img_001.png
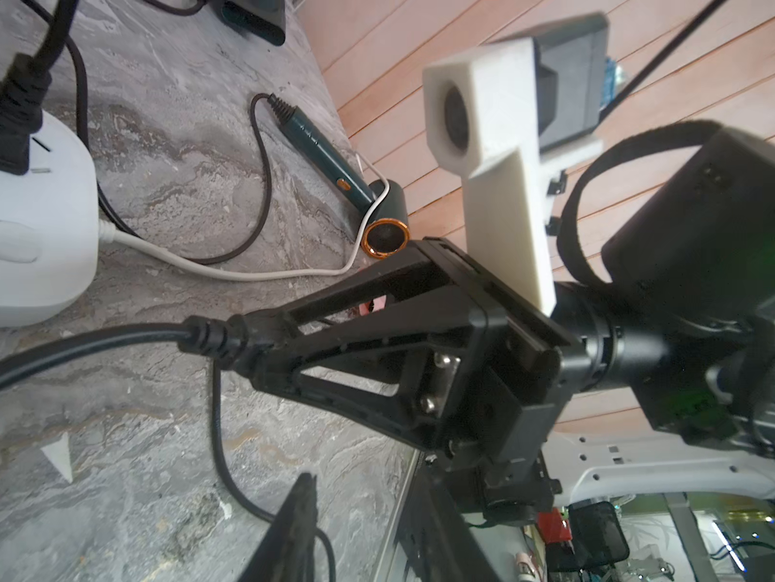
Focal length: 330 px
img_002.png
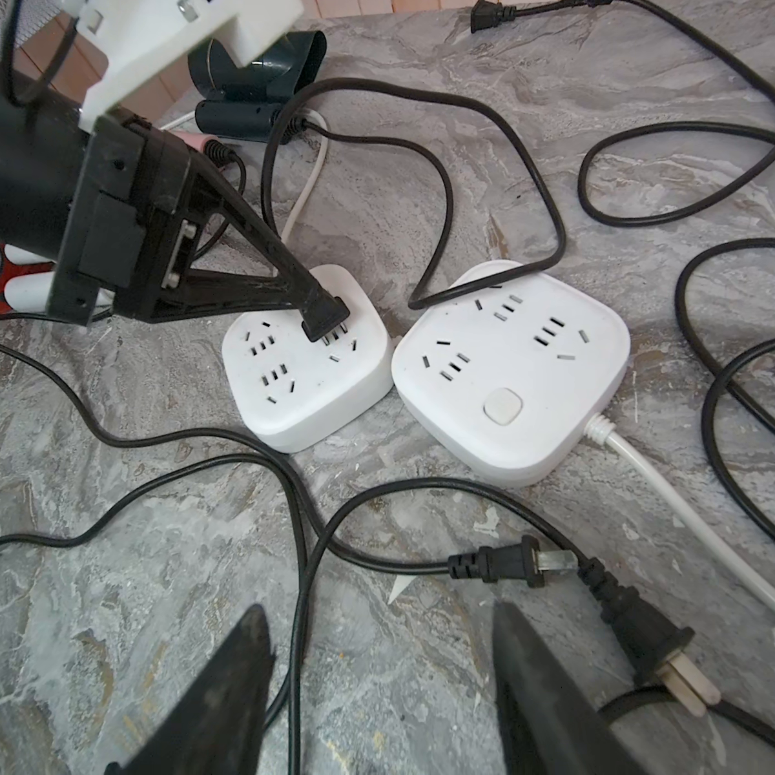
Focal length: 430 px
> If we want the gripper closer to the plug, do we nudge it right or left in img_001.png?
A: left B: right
A
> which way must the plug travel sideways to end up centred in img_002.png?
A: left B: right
A
